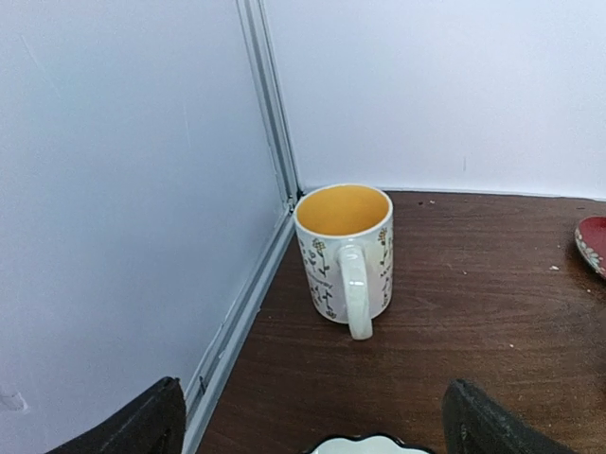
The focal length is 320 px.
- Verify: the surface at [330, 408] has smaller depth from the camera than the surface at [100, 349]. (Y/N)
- N.
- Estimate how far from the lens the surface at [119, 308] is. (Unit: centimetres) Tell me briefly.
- Maybe 23.4 cm.
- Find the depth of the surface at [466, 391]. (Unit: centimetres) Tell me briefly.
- About 8.2 cm.
